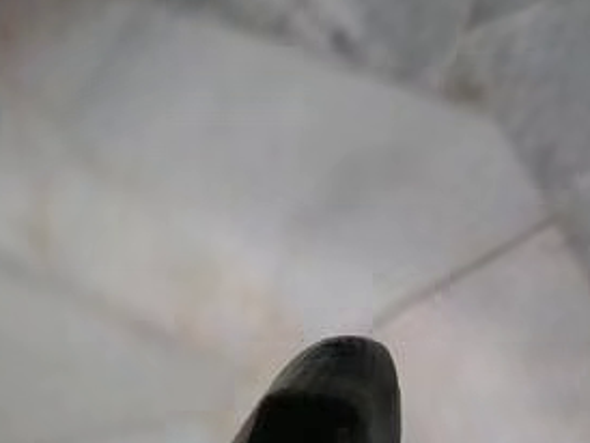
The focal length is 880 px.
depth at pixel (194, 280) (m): 0.75
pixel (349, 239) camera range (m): 0.70
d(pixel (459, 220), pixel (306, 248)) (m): 0.13
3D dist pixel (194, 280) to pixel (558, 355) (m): 0.31
